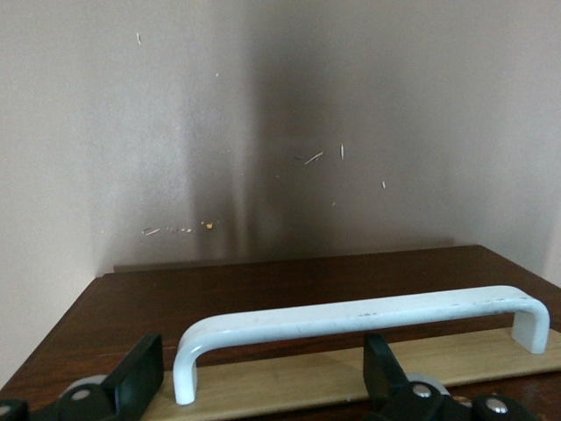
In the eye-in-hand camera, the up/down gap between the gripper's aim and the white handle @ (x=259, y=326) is 24 millimeters up.
